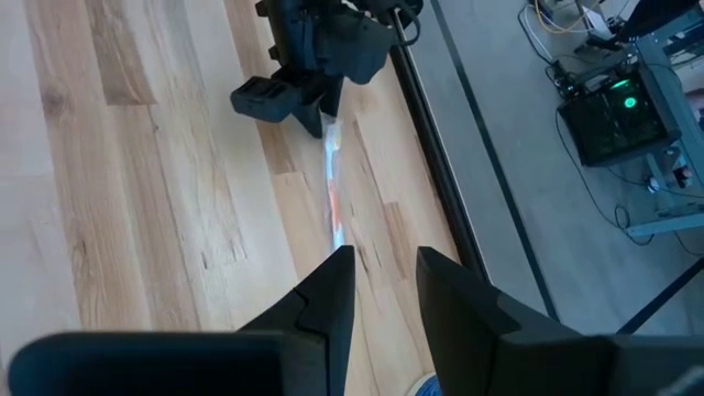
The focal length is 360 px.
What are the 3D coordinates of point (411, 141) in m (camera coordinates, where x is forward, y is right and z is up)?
(0.491, 0.082, 0.079)

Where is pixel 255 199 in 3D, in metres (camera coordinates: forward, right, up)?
(0.358, -0.096, -0.001)

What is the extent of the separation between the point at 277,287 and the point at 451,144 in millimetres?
1670

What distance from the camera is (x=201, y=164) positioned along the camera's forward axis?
1.118 ft

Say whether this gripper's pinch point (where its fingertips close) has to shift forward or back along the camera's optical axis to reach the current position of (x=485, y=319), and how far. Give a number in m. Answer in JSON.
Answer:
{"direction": "back", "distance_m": 0.046}

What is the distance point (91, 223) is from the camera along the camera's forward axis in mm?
284

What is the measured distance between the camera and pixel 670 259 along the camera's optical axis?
2.776m

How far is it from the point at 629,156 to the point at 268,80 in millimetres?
2800

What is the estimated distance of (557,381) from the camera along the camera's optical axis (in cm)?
4.4

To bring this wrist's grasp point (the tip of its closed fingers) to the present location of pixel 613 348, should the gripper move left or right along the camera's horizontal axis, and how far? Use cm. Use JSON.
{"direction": "right", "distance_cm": 1.6}

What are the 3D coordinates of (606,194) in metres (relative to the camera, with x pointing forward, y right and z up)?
(2.567, 1.845, 0.035)

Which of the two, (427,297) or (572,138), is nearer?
(427,297)

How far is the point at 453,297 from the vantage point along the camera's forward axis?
7.5 centimetres

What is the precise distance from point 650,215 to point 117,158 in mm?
3572

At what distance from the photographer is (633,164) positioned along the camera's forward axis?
274.9 centimetres

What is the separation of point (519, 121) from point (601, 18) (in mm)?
1774

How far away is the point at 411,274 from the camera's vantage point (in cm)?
42.8

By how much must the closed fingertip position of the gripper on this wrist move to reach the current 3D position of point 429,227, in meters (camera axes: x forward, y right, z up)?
(0.353, 0.090, -0.018)

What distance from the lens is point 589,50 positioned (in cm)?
304.0

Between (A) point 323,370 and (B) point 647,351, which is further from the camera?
(A) point 323,370

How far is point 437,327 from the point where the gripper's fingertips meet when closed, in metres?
0.028

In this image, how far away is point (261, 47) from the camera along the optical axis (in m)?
0.412

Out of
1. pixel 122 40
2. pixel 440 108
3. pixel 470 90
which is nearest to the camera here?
pixel 122 40

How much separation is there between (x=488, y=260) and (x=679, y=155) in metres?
1.964

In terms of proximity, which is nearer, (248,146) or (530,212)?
(248,146)

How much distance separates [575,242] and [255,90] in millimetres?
2404

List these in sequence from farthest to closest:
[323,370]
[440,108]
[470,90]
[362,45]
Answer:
[470,90], [440,108], [362,45], [323,370]
